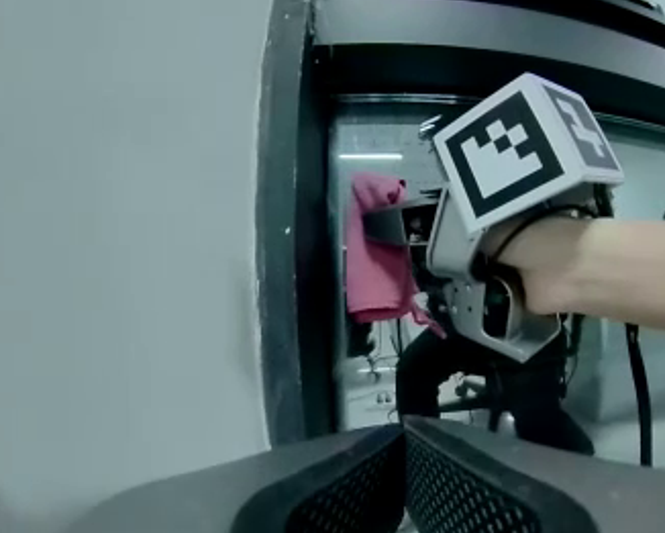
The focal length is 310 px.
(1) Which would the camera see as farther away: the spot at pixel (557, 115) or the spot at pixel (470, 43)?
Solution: spot at pixel (470, 43)
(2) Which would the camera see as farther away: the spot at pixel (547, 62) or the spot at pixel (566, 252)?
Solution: spot at pixel (547, 62)
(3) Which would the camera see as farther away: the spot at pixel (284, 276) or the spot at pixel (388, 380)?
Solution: spot at pixel (388, 380)
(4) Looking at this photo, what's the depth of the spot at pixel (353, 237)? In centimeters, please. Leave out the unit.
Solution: 28.5
